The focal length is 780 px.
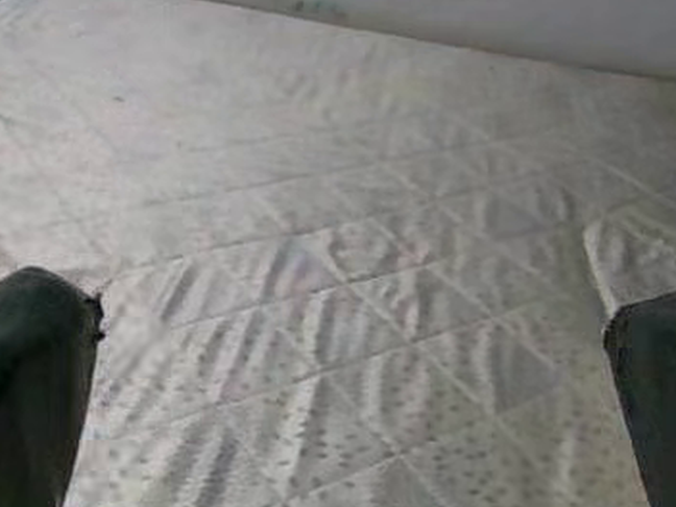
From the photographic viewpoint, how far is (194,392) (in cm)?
60.4

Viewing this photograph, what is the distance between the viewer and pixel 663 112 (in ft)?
3.90

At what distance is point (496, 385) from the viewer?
0.67m

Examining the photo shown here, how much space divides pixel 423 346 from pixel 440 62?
67.9 centimetres

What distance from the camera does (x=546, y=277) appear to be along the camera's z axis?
0.81 m

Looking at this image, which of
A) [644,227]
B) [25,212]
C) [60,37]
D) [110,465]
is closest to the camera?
[110,465]

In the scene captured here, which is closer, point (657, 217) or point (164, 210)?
point (164, 210)

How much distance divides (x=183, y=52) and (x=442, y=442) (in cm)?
76.7

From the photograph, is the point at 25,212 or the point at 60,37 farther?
the point at 60,37

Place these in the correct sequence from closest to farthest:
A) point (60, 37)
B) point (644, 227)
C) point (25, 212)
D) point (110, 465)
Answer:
point (110, 465)
point (25, 212)
point (644, 227)
point (60, 37)

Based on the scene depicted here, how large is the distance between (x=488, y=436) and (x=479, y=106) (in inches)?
24.57

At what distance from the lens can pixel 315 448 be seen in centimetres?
57.8

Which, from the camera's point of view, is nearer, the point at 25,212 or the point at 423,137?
the point at 25,212

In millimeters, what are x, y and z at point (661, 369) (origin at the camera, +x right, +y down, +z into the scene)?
(37, 14, 93)

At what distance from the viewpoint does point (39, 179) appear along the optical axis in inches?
32.43

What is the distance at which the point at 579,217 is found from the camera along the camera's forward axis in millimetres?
914

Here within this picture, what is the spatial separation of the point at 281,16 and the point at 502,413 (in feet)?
2.97

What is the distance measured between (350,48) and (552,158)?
39.3cm

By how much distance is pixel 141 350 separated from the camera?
0.63 metres

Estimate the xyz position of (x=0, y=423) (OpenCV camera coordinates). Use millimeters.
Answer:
(-30, 15, 69)

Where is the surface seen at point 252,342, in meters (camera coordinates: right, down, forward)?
(-0.073, 0.076, 0.661)

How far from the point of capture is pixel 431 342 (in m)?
0.70

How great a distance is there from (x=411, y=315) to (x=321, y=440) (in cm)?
18.0
